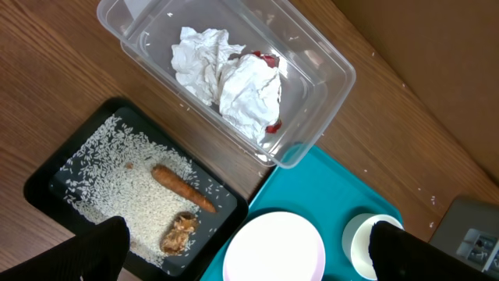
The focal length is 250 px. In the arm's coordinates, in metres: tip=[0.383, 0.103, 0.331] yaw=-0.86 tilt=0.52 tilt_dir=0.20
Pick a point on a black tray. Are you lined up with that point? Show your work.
Black tray: at (45, 187)
Where the gripper would land: (194, 160)
Gap right in the image ≈ -0.211 m
Gap up in the image ≈ -0.038 m
Image right, in the arm's axes = (cos(yaw), sin(yaw)) = (cos(-0.86), sin(-0.86)) = (0.652, -0.758)
Image up, in the arm's axes = (-sin(yaw), cos(yaw)) = (0.758, 0.652)
Move = gap right · image right + gap up · image up = -0.211 · (0.652, -0.758) + (-0.038) · (0.758, 0.652) = (-0.166, 0.135) m
New position = tip + move = (0.383, 0.103) + (-0.166, 0.135) = (0.217, 0.238) m
Distance to move = √((-0.166)² + 0.135²) = 0.214 m
Lined up (within 0.02 m)? 0.214 ≥ 0.02, so no
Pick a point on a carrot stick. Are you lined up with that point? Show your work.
Carrot stick: at (165, 176)
Where the gripper would land: (194, 160)
Gap right in the image ≈ -0.043 m
Gap up in the image ≈ -0.022 m
Image right, in the arm's axes = (cos(yaw), sin(yaw)) = (cos(-0.86), sin(-0.86)) = (0.652, -0.758)
Image up, in the arm's axes = (-sin(yaw), cos(yaw)) = (0.758, 0.652)
Move = gap right · image right + gap up · image up = -0.043 · (0.652, -0.758) + (-0.022) · (0.758, 0.652) = (-0.045, 0.018) m
New position = tip + move = (0.383, 0.103) + (-0.045, 0.018) = (0.338, 0.121) m
Distance to move = √((-0.045)² + 0.018²) = 0.048 m
Lined up (within 0.02 m)? 0.048 ≥ 0.02, so no
